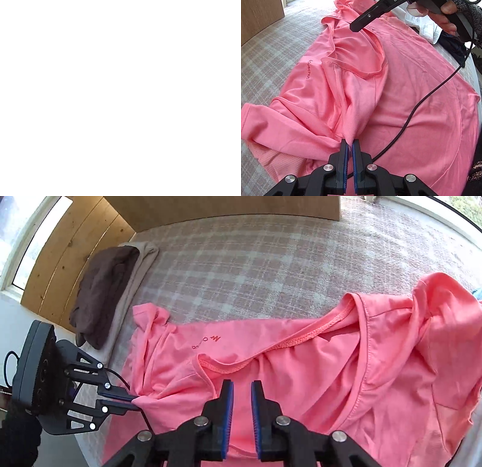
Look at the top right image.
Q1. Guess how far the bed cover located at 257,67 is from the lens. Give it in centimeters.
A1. Estimated at 16.7 cm.

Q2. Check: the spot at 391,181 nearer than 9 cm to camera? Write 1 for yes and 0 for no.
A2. 1

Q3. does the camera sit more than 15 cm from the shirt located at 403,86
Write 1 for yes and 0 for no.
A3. 1

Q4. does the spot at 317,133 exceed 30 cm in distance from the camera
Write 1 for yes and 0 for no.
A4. 0

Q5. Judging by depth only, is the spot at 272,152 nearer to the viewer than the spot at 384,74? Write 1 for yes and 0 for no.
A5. 1

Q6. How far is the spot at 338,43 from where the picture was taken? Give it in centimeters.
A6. Maybe 19.9 cm.

